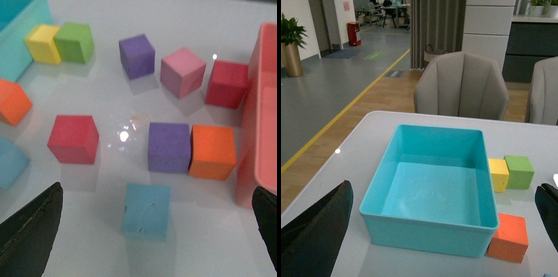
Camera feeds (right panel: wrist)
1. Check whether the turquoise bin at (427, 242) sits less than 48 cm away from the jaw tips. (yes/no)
yes
